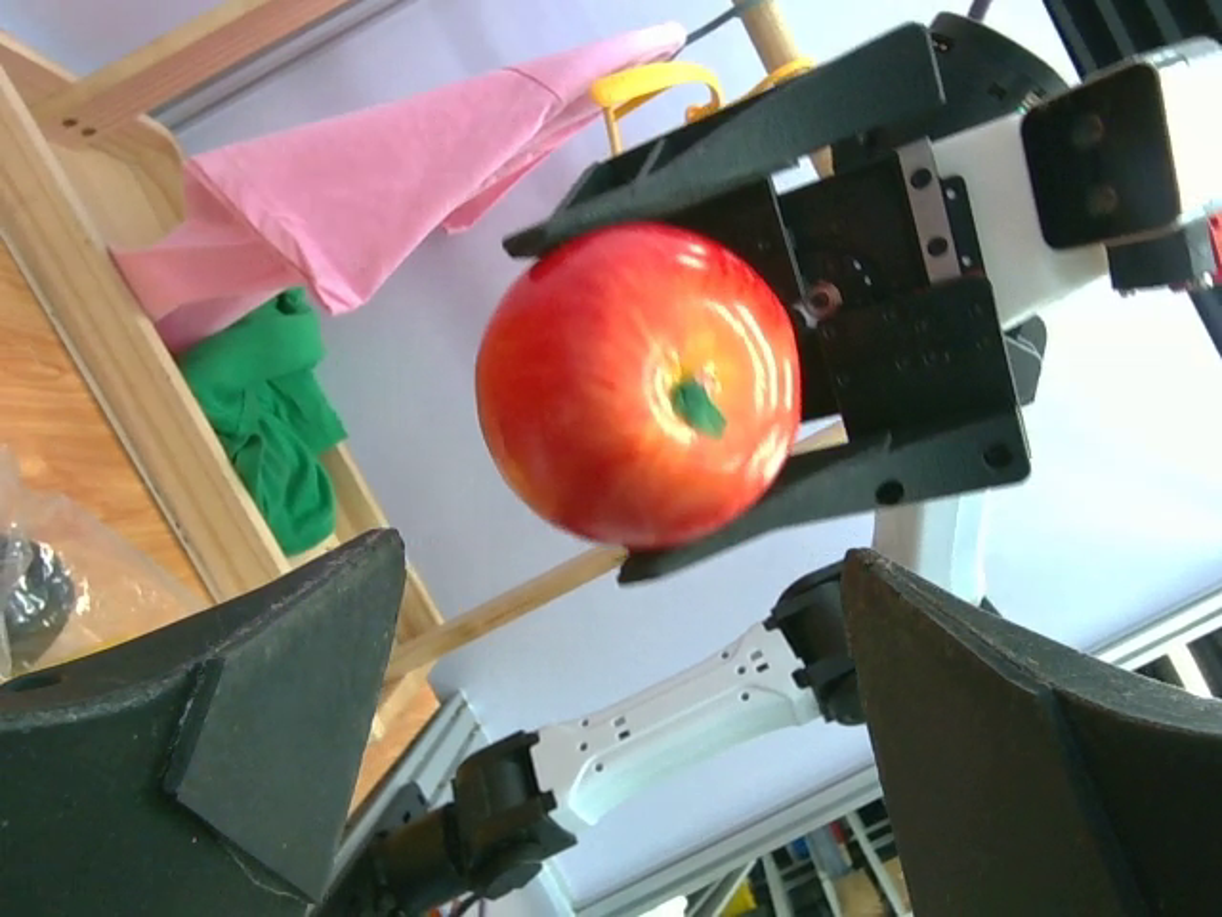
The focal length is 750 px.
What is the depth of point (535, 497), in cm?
16.1
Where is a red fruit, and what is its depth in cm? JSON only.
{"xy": [638, 392], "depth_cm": 14.7}
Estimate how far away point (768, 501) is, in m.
0.198
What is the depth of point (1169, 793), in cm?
5.9
